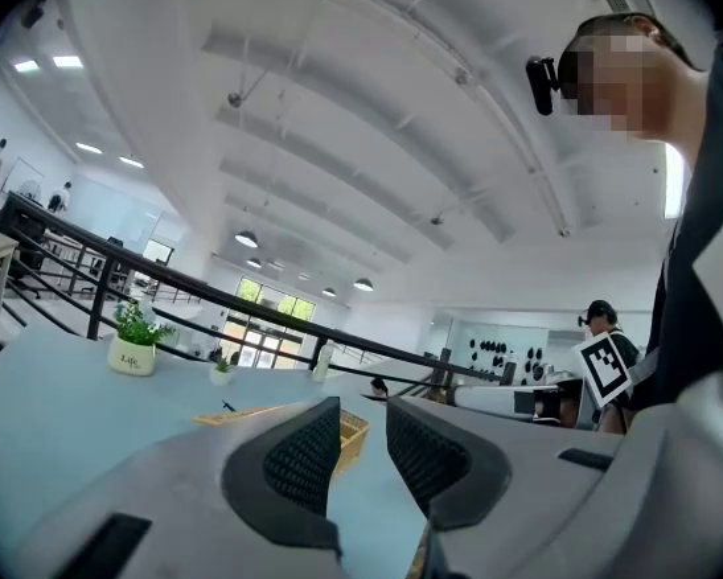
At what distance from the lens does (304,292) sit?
21.975 feet

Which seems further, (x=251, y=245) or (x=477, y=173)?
(x=251, y=245)

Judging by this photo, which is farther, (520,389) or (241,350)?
(241,350)

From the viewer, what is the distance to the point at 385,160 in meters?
2.88

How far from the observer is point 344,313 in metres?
6.89

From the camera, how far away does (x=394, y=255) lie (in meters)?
5.42

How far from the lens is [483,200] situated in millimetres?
2838

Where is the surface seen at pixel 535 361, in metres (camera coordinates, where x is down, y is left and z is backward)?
(1.584, -3.937, -3.503)

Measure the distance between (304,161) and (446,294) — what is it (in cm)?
396.3

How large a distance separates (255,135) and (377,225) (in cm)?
311.9

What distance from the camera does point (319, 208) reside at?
4572mm

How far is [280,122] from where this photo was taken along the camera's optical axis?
8.456ft

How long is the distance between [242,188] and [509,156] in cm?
521.9

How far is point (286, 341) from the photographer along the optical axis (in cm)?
671.6

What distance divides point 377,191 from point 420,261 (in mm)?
2422

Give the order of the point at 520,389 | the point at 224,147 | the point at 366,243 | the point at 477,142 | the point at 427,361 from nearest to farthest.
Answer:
the point at 520,389
the point at 427,361
the point at 477,142
the point at 224,147
the point at 366,243

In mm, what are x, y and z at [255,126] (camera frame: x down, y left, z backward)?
(-2781, 1776, -2653)

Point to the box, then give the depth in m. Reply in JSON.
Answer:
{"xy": [350, 430], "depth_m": 0.360}
